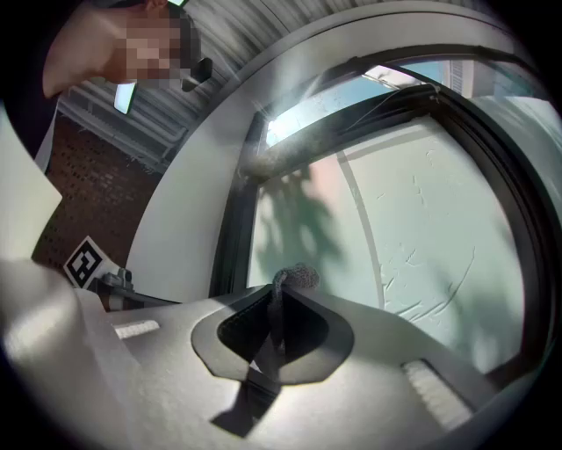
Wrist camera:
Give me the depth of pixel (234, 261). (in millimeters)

That's 425 mm.

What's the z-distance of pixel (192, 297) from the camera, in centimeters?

Roughly 35.3 cm from the viewpoint.

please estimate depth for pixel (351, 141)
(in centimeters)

Roughly 40.2 cm from the viewpoint.

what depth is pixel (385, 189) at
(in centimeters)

The camera is 29.5 cm from pixel (385, 189).

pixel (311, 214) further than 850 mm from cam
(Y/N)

N

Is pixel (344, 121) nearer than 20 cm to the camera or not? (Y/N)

N

